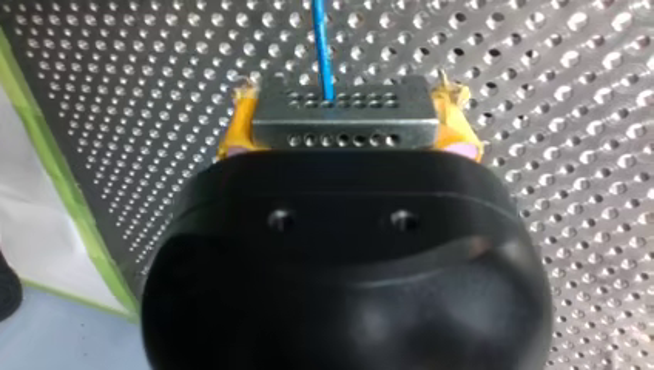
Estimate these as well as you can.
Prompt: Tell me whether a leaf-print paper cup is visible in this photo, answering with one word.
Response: No

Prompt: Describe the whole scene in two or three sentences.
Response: A rounded, glossy black part fills the lower middle of the view, with a grey metal piece with rows of holes and yellow-orange parts on either side just beyond it. A blue cable or rod runs down to the metal piece from the top of the photo. Behind them is a shiny metal surface covered in a pattern of holes or bumps, with a green strip and a white area on the left.

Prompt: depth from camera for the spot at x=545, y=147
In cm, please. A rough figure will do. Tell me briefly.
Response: Close to 28 cm.

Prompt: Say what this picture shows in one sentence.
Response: The picture shows a close view of a smooth black device part in front of a grey metal piece with holes, set against a patterned metal surface.

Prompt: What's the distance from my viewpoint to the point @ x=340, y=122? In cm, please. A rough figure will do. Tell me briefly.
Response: Looks like 12 cm.

